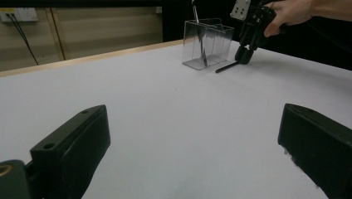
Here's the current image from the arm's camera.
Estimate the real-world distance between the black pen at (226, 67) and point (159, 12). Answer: 62.9 inches
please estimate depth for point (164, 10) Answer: 54.5 inches
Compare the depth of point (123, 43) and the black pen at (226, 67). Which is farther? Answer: point (123, 43)
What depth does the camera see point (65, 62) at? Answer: 18.4 inches
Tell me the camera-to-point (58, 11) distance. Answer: 48.3 inches
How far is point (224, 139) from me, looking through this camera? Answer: 9.3 inches
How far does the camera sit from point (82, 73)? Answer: 14.7 inches
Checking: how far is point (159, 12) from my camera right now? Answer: 71.1 inches
